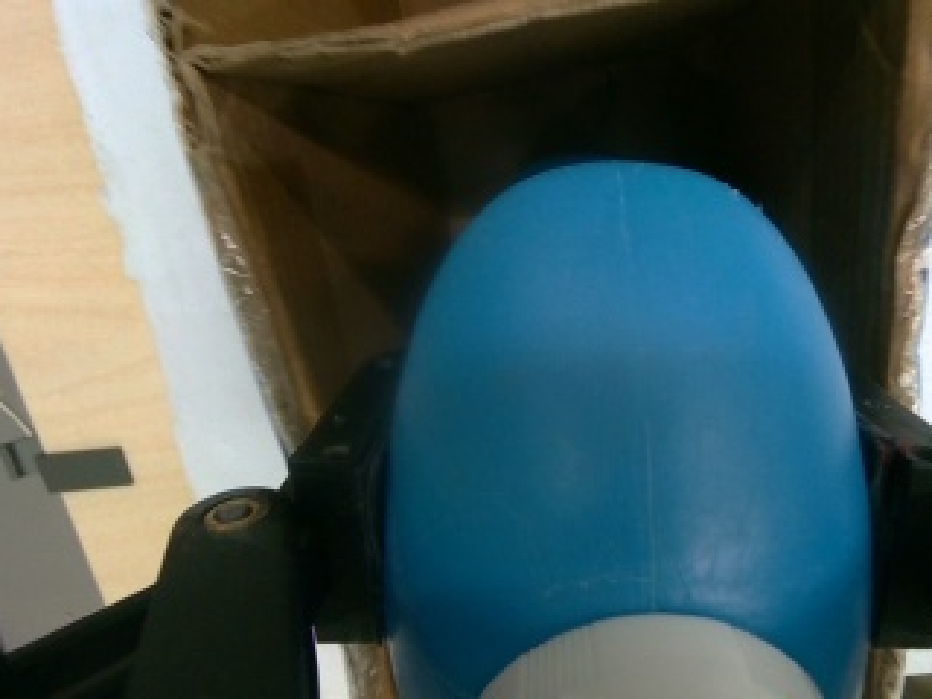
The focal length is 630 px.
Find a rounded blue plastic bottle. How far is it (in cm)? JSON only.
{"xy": [627, 476], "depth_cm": 6.6}
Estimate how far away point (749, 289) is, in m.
0.077
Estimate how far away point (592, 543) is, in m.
0.064
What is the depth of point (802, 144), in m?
0.118
